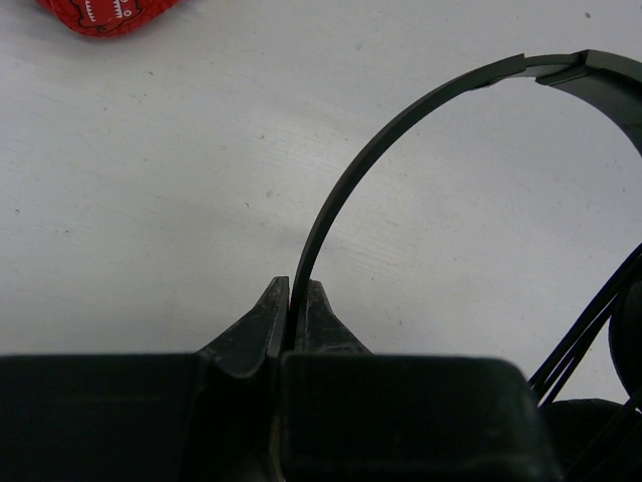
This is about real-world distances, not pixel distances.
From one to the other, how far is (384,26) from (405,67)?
41 millimetres

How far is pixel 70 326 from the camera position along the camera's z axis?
0.266 meters

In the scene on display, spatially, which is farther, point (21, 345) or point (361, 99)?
point (361, 99)

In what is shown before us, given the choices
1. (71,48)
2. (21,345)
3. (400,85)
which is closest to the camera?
(21,345)

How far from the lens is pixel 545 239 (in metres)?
0.354

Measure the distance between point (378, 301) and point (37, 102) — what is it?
0.290m

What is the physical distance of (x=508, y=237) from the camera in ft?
1.135

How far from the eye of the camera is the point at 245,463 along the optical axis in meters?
0.066

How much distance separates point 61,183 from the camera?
0.899 feet

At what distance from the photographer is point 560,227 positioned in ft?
1.176

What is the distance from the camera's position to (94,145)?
0.923 feet

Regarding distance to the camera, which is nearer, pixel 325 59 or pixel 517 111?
pixel 325 59

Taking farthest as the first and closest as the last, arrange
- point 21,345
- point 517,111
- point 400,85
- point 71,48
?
point 517,111, point 400,85, point 71,48, point 21,345

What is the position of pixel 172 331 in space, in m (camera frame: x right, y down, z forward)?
(-0.101, 0.062, 0.279)

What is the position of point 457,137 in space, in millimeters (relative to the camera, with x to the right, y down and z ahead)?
(127, -95, 346)

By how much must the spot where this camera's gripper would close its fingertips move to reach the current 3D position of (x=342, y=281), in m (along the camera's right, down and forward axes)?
(0.028, 0.012, 0.160)

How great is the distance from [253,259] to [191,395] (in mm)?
259

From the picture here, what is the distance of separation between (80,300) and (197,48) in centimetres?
20.7

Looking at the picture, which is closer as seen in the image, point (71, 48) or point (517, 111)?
point (71, 48)

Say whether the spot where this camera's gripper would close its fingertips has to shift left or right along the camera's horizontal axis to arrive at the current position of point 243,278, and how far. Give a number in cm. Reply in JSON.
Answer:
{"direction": "left", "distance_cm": 4.7}

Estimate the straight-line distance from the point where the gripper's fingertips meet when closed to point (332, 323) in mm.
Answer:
52

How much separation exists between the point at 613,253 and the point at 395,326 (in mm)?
231

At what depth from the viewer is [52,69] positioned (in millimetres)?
281

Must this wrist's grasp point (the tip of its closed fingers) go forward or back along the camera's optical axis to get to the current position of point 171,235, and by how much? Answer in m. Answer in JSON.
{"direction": "forward", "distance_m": 0.137}

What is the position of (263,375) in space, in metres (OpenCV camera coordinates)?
(-0.009, 0.022, 0.068)

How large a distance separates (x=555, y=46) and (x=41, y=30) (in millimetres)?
446

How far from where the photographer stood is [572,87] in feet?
0.380
